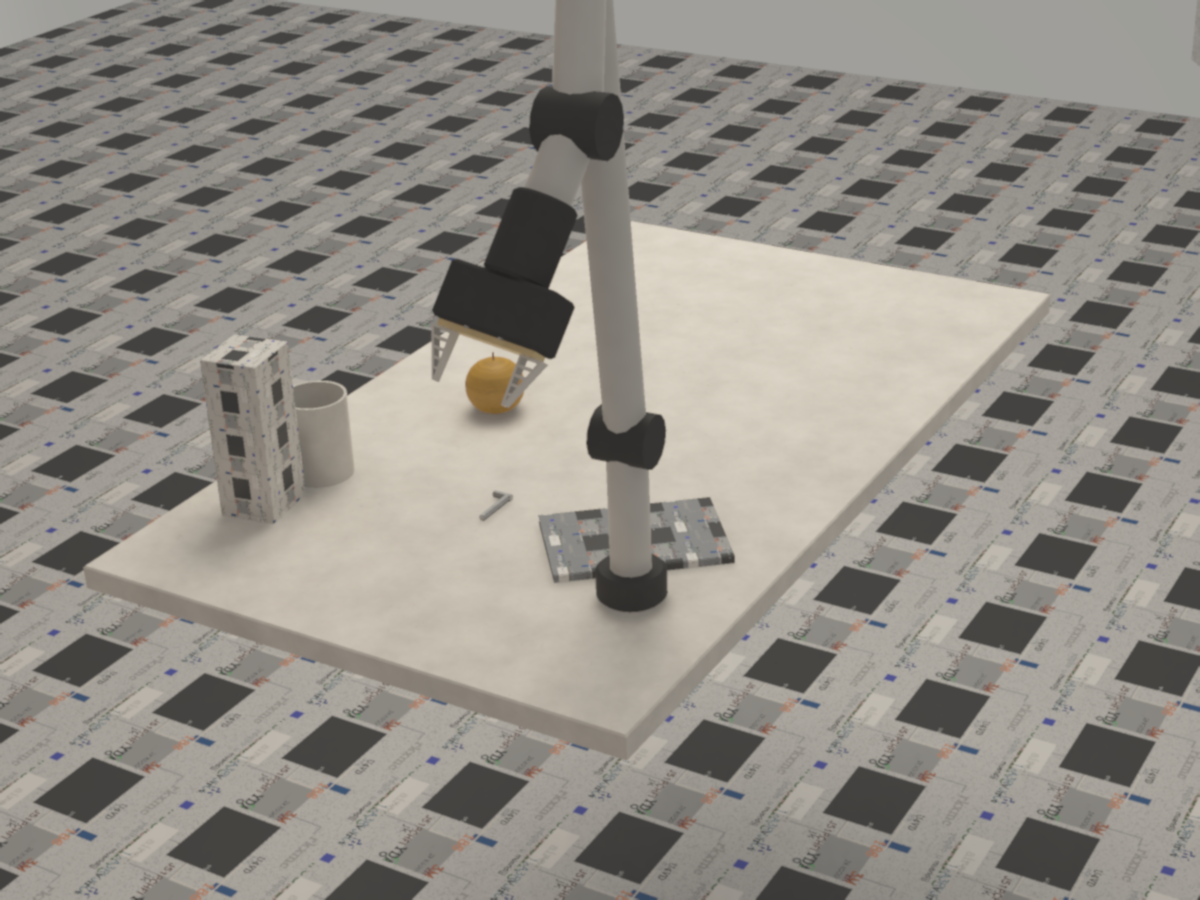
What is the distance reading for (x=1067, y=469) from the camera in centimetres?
426.0

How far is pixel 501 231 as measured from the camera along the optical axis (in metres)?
1.683

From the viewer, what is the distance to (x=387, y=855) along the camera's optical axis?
3.197m

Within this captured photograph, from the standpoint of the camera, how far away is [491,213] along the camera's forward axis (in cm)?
576.5

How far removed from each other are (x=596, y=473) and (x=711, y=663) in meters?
0.396

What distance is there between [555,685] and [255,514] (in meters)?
0.491

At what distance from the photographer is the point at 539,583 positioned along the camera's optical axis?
6.974 ft

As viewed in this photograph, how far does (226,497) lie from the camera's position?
2.270 m

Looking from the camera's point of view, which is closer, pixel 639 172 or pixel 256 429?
pixel 256 429

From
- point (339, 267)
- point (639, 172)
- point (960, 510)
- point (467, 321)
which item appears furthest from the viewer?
point (639, 172)

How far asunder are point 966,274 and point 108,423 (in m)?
2.211

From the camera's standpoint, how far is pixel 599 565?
6.842ft

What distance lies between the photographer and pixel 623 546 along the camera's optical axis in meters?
2.047

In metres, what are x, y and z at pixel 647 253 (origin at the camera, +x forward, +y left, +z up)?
(2.949, -0.070, 0.289)

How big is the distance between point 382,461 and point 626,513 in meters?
0.463

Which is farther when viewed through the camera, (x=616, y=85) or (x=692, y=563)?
(x=692, y=563)

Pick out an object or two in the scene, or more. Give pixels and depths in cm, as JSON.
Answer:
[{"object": "box", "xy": [253, 428], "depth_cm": 221.1}, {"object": "book", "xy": [673, 538], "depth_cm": 218.1}]

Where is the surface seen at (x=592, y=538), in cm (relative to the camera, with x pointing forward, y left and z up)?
(218.8, 0.8, -9.7)
